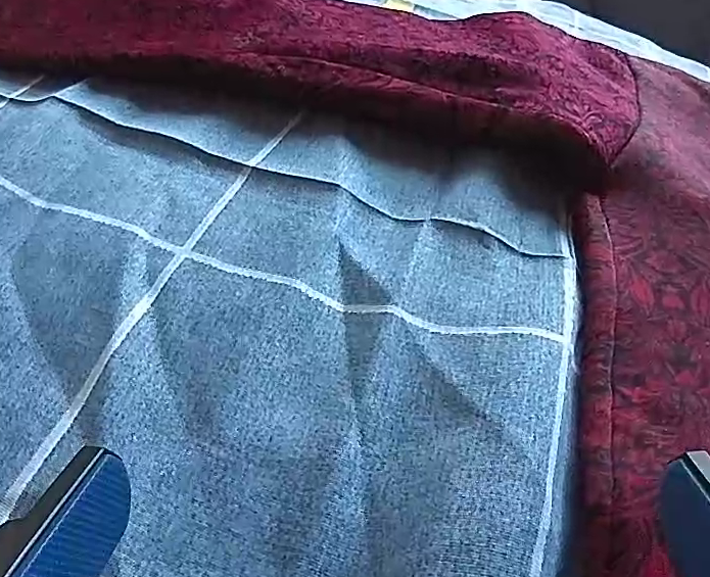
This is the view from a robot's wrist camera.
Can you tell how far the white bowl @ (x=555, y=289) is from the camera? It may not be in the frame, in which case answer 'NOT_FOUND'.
NOT_FOUND
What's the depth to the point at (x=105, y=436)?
The camera is 14.4 centimetres from the point at (x=105, y=436).
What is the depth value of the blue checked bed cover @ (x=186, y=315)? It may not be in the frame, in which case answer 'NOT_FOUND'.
17.7 centimetres from the camera.
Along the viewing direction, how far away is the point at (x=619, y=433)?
The camera is 15.8 centimetres from the point at (x=619, y=433).
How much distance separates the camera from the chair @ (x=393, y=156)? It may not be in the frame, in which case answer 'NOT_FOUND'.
NOT_FOUND
